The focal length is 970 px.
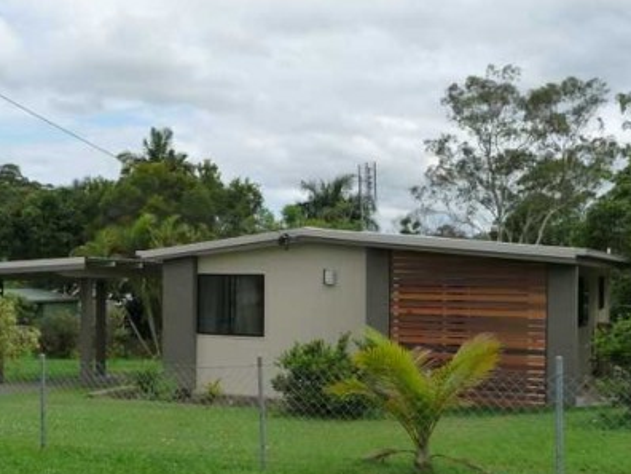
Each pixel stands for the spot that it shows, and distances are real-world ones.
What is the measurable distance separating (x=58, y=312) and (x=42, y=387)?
17441 mm

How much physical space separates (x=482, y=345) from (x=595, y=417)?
4432mm

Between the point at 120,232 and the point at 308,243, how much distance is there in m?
11.4

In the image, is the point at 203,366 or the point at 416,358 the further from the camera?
the point at 203,366

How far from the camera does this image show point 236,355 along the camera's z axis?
16.7 metres

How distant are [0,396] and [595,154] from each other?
26548 millimetres

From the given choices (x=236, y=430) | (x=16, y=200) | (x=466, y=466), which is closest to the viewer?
(x=466, y=466)

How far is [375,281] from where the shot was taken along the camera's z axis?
15.7 metres

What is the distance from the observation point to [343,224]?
1311 inches

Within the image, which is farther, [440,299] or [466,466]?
[440,299]

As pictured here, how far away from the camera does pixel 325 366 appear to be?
14209mm

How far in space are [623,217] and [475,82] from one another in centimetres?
1254

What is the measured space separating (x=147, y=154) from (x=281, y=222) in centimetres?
1270

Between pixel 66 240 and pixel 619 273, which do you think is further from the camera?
pixel 66 240

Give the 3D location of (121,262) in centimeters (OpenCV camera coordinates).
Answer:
(-368, 48, 1828)

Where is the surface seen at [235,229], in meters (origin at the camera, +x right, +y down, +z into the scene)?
(-2.81, -0.28, 33.86)

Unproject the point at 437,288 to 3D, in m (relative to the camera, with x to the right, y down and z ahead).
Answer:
(1.90, 0.80, 15.31)

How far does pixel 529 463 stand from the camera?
30.4 ft

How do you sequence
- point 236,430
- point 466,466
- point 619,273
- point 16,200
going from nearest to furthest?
point 466,466, point 236,430, point 619,273, point 16,200

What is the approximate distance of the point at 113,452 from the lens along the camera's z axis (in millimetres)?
9748

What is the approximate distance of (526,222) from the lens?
1474 inches

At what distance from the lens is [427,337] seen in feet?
50.3

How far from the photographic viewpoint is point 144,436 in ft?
37.0
